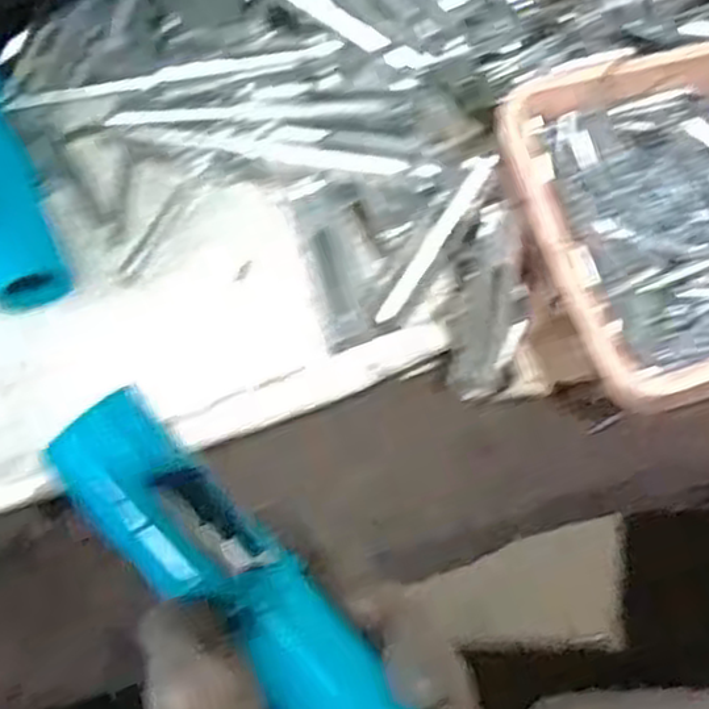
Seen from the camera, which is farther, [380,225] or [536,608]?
[536,608]

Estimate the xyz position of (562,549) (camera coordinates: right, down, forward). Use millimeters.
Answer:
(194, 180, 876)

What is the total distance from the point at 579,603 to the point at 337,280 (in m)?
0.594

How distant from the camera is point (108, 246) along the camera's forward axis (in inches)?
15.82

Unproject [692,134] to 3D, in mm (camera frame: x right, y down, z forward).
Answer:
(135, -88, 365)

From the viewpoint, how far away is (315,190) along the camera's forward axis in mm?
393

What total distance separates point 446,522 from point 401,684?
86 millimetres

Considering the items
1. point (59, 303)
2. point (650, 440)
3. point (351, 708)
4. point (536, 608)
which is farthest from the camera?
point (536, 608)

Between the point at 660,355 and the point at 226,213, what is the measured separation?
0.186 meters

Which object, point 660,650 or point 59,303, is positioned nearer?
point 59,303

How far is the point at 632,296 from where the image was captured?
0.334 meters

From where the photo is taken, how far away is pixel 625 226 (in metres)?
0.346

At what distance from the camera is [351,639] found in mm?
259

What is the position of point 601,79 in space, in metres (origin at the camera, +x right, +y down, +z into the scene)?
(0.098, -0.109, 0.367)

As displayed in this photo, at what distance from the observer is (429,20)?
400mm

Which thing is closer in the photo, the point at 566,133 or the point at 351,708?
the point at 351,708

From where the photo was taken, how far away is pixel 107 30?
42.3cm

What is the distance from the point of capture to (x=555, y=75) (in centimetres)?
36.7

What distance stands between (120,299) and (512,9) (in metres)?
0.204

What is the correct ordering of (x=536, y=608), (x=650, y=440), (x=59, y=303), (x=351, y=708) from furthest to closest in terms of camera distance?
(x=536, y=608) > (x=59, y=303) > (x=650, y=440) > (x=351, y=708)

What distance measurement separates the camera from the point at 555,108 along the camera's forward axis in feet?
1.195

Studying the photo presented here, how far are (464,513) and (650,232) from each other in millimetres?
125

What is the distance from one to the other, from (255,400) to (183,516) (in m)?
0.103
